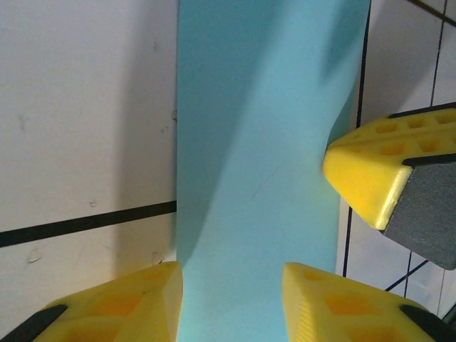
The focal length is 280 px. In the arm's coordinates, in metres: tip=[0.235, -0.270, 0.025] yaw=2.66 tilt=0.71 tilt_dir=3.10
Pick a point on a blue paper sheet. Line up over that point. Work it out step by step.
Blue paper sheet: pixel (268, 67)
Going straight down, the gripper lands at: (203, 257)
Offset right in the image ≈ 0.029 m
Offset up in the image ≈ 0.072 m
Image right, in the arm's axes = (cos(yaw), sin(yaw)) = (cos(2.66), sin(2.66)) = (-0.886, 0.463)
Image up, in the arm's axes = (-sin(yaw), cos(yaw)) = (-0.463, -0.886)
Move = offset right × image right + offset up × image up = 0.029 × (-0.886, 0.463) + 0.072 × (-0.463, -0.886) = (-0.059, -0.050) m
Goal = tip + move = (0.235, -0.270) + (-0.059, -0.050) = (0.176, -0.320) m
Length of the move = √((-0.059)² + (-0.050)²) = 0.077 m
Lined up before moving (within 0.02 m)? 0.077 ≥ 0.02, so no
